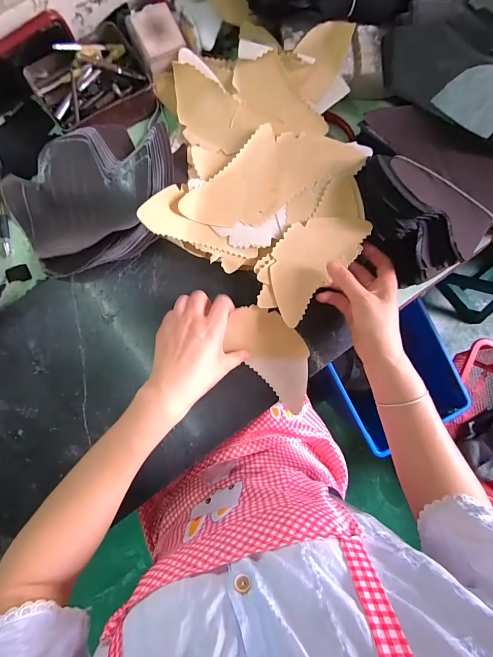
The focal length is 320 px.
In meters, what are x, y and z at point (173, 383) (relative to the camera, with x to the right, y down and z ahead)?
(-0.071, 0.054, 0.314)

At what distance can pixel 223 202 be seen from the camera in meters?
0.390

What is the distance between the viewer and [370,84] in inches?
15.83

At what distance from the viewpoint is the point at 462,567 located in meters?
0.256

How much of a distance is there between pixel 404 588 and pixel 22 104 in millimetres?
655

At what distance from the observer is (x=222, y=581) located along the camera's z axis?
0.232 meters

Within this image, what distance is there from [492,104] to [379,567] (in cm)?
46.6

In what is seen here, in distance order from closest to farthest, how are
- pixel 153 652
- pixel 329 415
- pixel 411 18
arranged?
1. pixel 153 652
2. pixel 411 18
3. pixel 329 415

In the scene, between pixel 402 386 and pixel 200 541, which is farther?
pixel 402 386

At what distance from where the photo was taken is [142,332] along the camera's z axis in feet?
1.356

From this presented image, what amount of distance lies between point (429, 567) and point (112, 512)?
0.276m

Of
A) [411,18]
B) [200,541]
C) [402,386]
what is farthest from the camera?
[411,18]

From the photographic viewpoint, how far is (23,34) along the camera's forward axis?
0.361 meters

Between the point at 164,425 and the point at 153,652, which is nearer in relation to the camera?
the point at 153,652

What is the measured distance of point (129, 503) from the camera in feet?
1.285

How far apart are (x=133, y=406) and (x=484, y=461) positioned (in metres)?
1.058

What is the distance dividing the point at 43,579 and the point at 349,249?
0.441 metres

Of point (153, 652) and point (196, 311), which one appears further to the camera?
point (196, 311)

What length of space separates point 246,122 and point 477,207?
29.8 centimetres

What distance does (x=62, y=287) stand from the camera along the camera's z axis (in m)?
0.401

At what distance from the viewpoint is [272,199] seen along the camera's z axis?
15.40 inches

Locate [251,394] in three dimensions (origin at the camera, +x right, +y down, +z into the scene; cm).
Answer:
(0.6, 8.7, 42.1)

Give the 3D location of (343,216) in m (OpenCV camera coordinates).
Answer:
(0.115, -0.133, 0.382)
